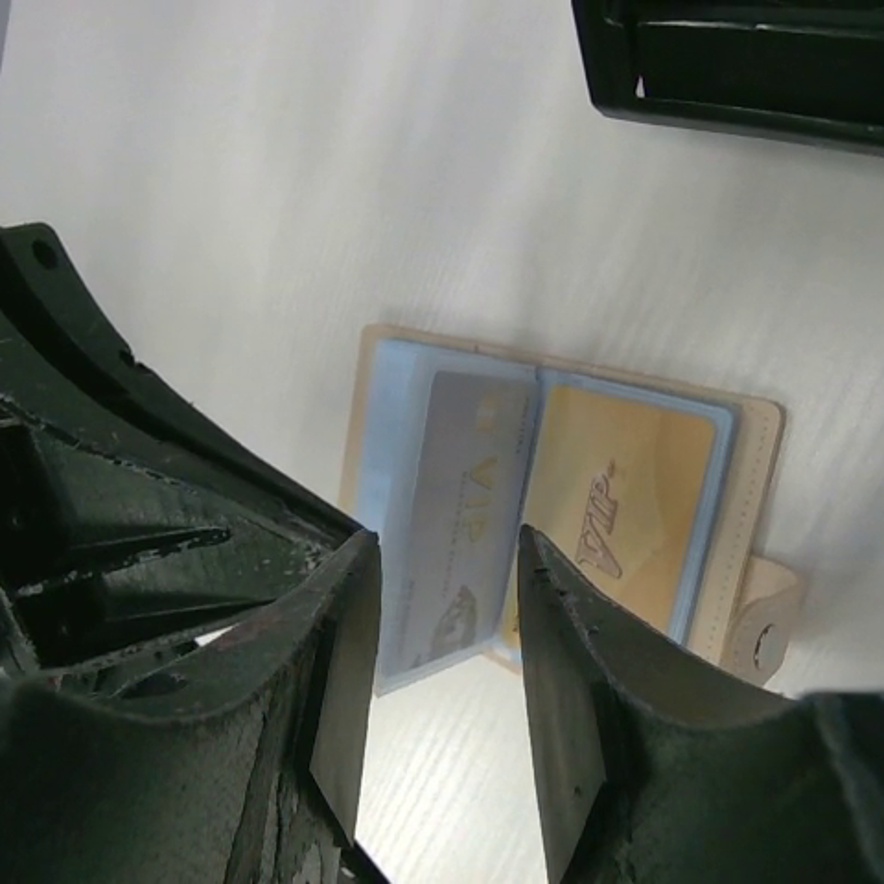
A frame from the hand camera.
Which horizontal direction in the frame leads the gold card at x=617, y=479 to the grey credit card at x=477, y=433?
left

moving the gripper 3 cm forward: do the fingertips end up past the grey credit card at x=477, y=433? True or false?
false

